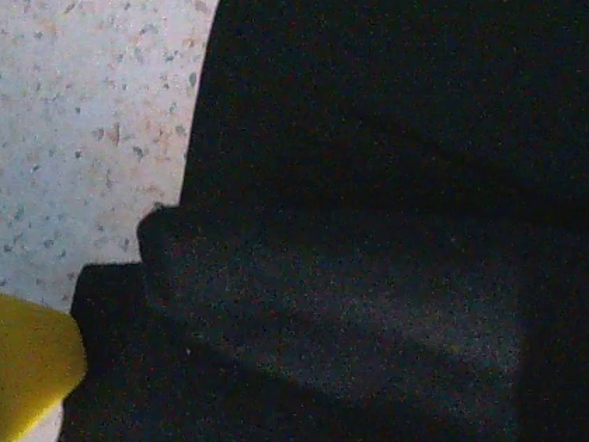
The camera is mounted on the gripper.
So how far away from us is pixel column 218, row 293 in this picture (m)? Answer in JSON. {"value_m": 0.123}
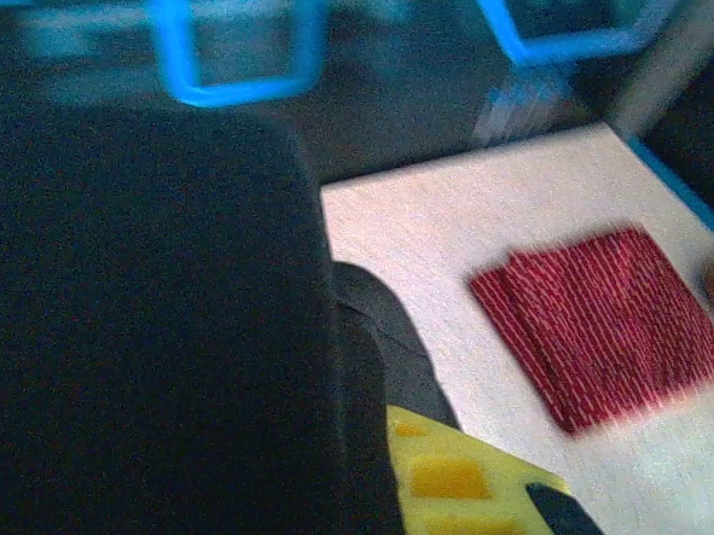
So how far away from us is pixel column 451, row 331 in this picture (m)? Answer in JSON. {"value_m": 0.500}
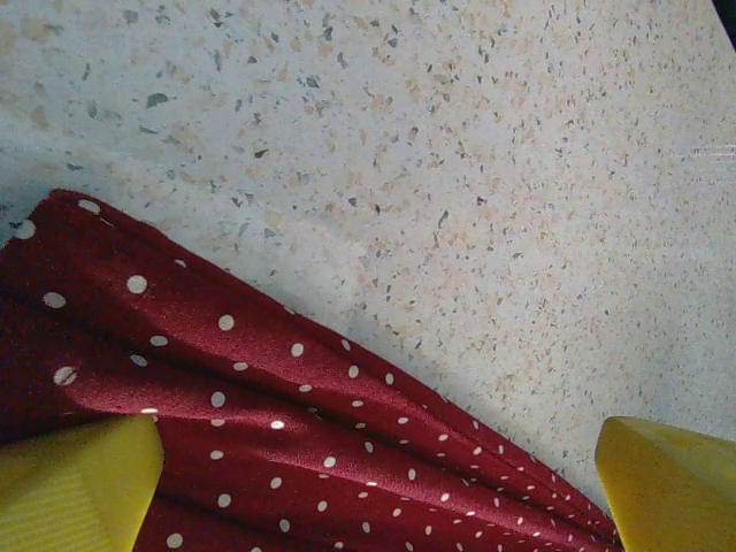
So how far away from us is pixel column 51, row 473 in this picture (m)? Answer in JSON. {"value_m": 0.066}
